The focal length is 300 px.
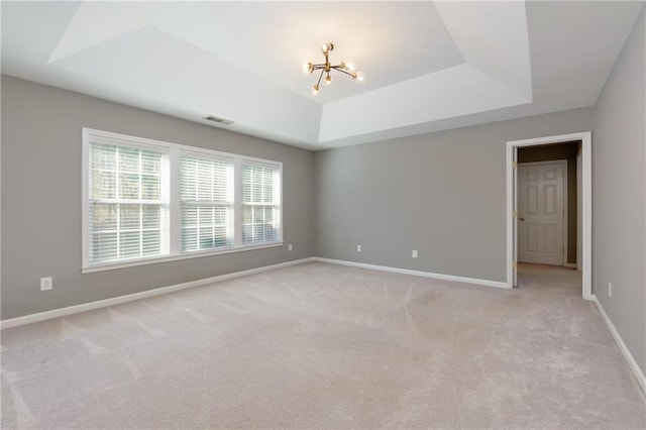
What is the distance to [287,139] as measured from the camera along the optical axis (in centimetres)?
555

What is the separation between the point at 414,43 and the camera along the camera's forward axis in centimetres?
321

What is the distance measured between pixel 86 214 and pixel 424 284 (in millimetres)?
4567

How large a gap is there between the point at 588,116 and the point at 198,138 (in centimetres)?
536

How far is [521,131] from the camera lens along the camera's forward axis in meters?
4.25

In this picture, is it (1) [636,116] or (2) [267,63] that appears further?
(2) [267,63]

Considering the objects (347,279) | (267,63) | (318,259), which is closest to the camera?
(267,63)

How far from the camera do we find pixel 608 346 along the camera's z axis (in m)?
2.46

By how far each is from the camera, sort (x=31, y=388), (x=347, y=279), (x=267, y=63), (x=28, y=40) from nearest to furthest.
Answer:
(x=31, y=388) → (x=28, y=40) → (x=267, y=63) → (x=347, y=279)

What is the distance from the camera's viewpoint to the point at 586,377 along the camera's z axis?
2.02 m

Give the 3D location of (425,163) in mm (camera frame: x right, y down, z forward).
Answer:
(1768, -897, 5121)

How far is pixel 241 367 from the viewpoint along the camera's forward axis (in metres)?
2.17

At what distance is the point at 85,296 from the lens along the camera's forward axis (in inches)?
135

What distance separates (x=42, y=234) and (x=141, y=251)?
101cm

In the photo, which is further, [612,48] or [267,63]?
[267,63]

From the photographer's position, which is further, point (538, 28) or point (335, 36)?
point (335, 36)

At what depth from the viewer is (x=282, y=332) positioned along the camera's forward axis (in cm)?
279

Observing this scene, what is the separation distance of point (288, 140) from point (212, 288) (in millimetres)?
2955

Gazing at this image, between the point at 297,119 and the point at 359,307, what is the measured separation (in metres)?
3.23

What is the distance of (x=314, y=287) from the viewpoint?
4.43m

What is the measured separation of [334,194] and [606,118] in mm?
4247

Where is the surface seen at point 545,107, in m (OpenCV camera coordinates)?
(2.88, -1.39, 3.83)

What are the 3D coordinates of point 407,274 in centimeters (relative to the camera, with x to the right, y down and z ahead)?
(149, 105, 526)
